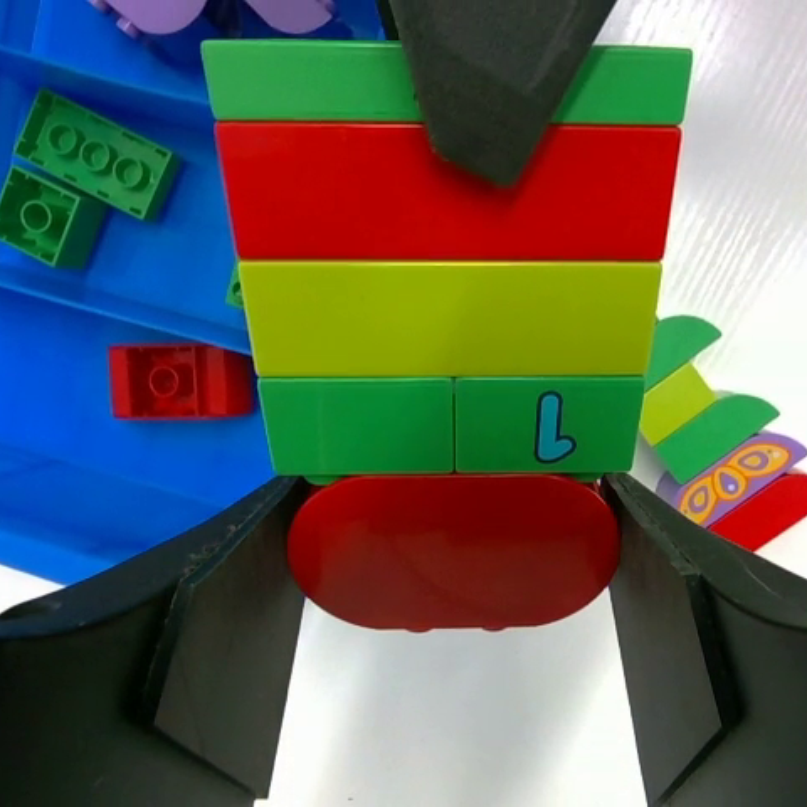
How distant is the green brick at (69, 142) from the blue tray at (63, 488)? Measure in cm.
approx 14.7 centimetres
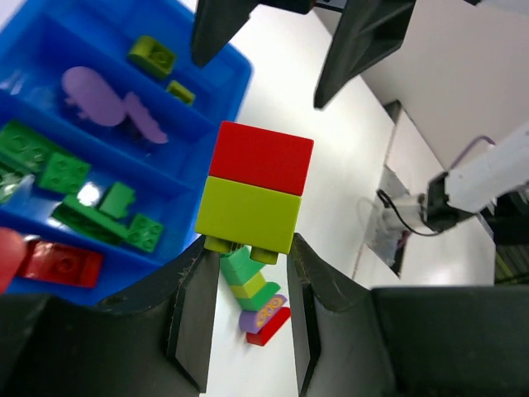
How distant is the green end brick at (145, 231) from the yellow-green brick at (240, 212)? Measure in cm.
approx 25.5 centimetres
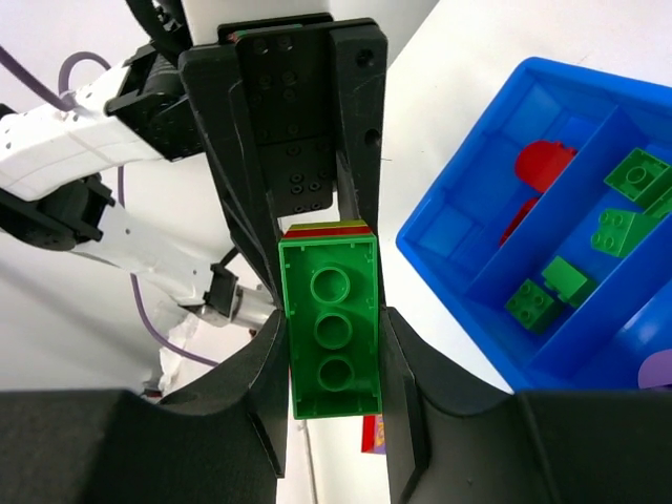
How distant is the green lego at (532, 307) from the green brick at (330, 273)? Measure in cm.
approx 25.5 centimetres
